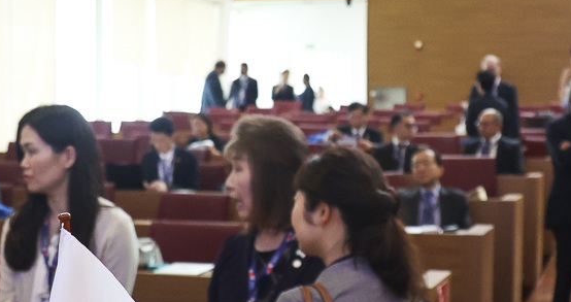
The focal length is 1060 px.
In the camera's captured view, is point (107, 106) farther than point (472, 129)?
Yes

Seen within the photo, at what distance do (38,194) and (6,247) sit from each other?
0.15 m

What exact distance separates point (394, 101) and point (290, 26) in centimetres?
427

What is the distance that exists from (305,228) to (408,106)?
15.2 meters

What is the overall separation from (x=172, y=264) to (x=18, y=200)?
3030 millimetres

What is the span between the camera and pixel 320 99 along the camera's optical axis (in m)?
21.6

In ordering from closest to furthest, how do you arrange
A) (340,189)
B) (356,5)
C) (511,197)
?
(340,189) < (511,197) < (356,5)

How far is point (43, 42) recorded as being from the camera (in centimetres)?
1514

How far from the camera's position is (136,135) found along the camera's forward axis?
12420 mm

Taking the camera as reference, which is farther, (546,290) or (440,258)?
(546,290)

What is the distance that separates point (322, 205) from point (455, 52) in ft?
56.8

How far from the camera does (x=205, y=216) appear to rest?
6291 millimetres

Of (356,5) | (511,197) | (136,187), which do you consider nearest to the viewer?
(511,197)

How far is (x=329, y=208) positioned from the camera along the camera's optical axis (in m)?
2.03

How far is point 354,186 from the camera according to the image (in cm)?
202

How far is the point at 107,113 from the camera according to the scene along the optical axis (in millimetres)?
16807

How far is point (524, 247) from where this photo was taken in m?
7.64

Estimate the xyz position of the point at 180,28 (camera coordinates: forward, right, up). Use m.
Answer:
(19.13, -1.88, 2.20)

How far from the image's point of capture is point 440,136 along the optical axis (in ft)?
34.2

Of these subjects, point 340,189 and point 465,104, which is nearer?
point 340,189

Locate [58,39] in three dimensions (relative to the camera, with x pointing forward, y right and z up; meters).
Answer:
(15.69, -3.37, 1.66)

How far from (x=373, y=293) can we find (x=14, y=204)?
618 cm

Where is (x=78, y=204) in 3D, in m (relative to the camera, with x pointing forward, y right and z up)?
(2.49, -0.49, -0.13)
